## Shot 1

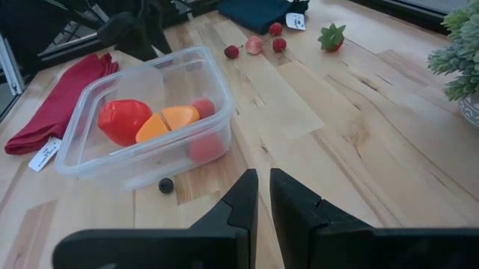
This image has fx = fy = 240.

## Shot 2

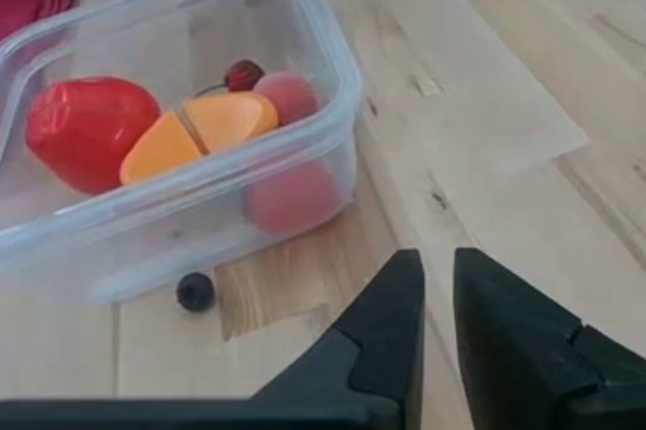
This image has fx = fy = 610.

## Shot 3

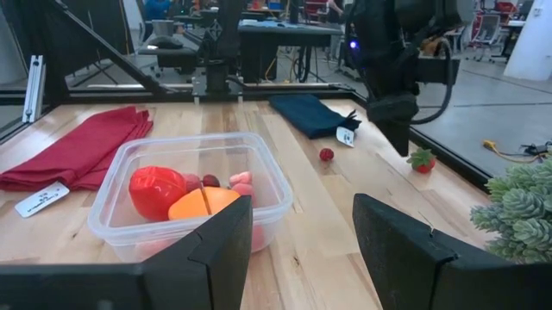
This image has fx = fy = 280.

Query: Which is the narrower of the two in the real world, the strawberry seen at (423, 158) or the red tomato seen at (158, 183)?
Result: strawberry
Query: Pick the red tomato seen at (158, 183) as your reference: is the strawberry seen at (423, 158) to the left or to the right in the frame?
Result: right
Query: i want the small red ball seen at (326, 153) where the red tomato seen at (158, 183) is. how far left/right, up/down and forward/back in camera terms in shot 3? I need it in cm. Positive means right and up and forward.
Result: [-20.4, -3.3, -16.5]
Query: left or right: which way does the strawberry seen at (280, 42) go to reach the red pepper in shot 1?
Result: left
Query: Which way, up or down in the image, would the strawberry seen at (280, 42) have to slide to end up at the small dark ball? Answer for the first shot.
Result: down
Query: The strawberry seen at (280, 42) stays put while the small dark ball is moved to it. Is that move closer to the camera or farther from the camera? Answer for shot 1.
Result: farther
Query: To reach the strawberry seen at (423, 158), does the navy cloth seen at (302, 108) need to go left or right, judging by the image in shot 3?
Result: right
